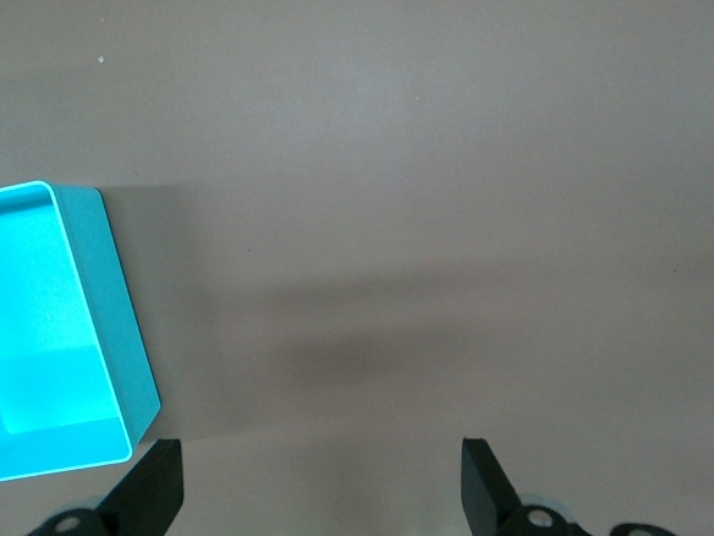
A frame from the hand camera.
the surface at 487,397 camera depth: 622 mm
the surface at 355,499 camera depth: 658 mm
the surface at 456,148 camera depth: 555 mm
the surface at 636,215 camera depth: 569 mm
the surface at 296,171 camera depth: 563 mm
